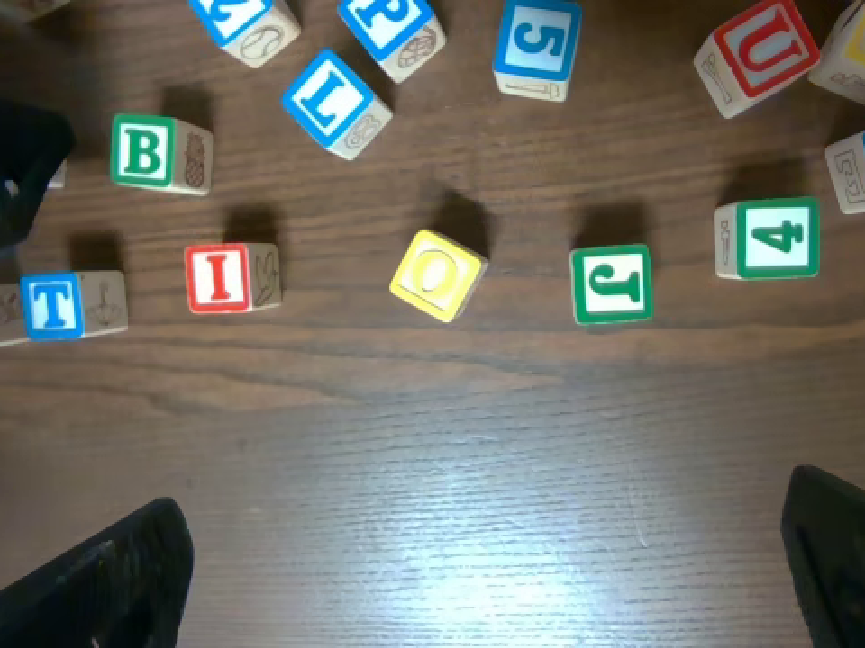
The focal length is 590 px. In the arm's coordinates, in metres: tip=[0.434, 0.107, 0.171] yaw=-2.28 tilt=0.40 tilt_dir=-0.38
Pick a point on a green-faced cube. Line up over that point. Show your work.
Green-faced cube: pixel (764, 227)
Spot straight below the gripper: (523, 377)
Error right in the image ≈ 0.094 m
Error up in the image ≈ 0.064 m
Image right, in the arm's axes = (cos(yaw), sin(yaw)) = (cos(-2.28), sin(-2.28)) = (-0.651, -0.759)
Image up, in the arm's axes = (-sin(yaw), cos(yaw)) = (0.759, -0.651)
Move = error right · image right + error up · image up = 0.094 · (-0.651, -0.759) + 0.064 · (0.759, -0.651) = (-0.013, -0.113) m
Target = tip + move = (0.434, 0.107) + (-0.013, -0.113) = (0.421, -0.006) m
Length of the move = √((-0.013)² + (-0.113)²) = 0.114 m
Lined up already (within 0.02 m)? 0.114 ≥ 0.02, so no
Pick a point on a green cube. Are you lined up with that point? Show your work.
Green cube: pixel (163, 150)
Spot straight below the gripper: (523, 377)
Error right in the image ≈ -0.153 m
Error up in the image ≈ 0.100 m
Image right, in the arm's axes = (cos(yaw), sin(yaw)) = (cos(-2.28), sin(-2.28)) = (-0.651, -0.759)
Image up, in the arm's axes = (-sin(yaw), cos(yaw)) = (0.759, -0.651)
Move = error right · image right + error up · image up = -0.153 · (-0.651, -0.759) + 0.100 · (0.759, -0.651) = (0.176, 0.051) m
Target = tip + move = (0.434, 0.107) + (0.176, 0.051) = (0.610, 0.158) m
Length of the move = √(0.176² + 0.051²) = 0.183 m
Lined up (within 0.02 m)? 0.183 ≥ 0.02, so no
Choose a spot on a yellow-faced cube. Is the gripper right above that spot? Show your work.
Yellow-faced cube: pixel (440, 270)
Spot straight below the gripper: (523, 377)
Error right in the image ≈ -0.032 m
Error up in the image ≈ 0.048 m
Image right, in the arm's axes = (cos(yaw), sin(yaw)) = (cos(-2.28), sin(-2.28)) = (-0.651, -0.759)
Image up, in the arm's axes = (-sin(yaw), cos(yaw)) = (0.759, -0.651)
Move = error right · image right + error up · image up = -0.032 · (-0.651, -0.759) + 0.048 · (0.759, -0.651) = (0.057, -0.007) m
Target = tip + move = (0.434, 0.107) + (0.057, -0.007) = (0.491, 0.100) m
Length of the move = √(0.057² + (-0.007)²) = 0.057 m
Lined up (within 0.02 m)? 0.057 ≥ 0.02, so no
